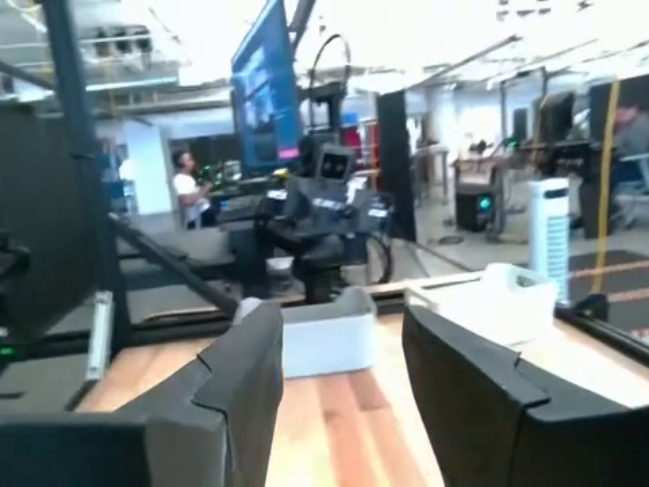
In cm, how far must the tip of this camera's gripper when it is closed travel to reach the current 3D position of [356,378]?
50.5

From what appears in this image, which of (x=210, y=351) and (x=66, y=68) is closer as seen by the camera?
(x=210, y=351)

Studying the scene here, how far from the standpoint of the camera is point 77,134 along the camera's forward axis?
0.669 metres

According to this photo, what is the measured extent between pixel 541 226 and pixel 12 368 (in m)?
2.041

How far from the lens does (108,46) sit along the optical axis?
165.91 inches

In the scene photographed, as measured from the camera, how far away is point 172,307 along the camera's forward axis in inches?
34.08

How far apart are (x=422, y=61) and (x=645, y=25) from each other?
7.118 feet

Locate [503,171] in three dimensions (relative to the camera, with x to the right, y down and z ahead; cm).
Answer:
(182.0, -73.8, 458.2)

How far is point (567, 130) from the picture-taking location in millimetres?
4550

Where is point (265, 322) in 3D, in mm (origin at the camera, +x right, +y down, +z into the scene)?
(-13, 17, 93)

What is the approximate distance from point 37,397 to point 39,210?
2.240 meters

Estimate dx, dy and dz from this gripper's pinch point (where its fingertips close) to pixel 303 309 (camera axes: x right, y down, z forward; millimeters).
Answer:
(-39, 85, 590)

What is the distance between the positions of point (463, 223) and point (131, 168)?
11.088 feet

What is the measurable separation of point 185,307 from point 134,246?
20.3cm

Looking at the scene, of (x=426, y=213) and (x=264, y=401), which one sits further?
(x=426, y=213)

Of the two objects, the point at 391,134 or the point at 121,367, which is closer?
the point at 121,367

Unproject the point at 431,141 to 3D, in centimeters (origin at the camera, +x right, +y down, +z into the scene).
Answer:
(116.7, -111.7, 488.6)

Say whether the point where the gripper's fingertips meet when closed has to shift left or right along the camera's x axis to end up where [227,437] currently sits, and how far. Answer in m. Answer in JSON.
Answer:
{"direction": "left", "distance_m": 0.018}

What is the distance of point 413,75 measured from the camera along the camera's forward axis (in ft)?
15.517

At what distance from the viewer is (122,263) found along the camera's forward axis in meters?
0.725

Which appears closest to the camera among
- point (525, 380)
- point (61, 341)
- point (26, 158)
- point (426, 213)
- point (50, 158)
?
point (525, 380)

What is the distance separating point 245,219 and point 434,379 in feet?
3.507

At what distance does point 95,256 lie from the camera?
2.289 feet

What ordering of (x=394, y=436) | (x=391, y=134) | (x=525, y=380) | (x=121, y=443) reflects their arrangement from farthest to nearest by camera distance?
(x=391, y=134)
(x=394, y=436)
(x=525, y=380)
(x=121, y=443)

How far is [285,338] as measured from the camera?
0.571 meters

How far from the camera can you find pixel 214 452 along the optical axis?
5.5 centimetres

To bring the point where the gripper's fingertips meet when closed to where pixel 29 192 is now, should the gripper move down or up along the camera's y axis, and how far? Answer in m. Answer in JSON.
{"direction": "up", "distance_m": 0.303}
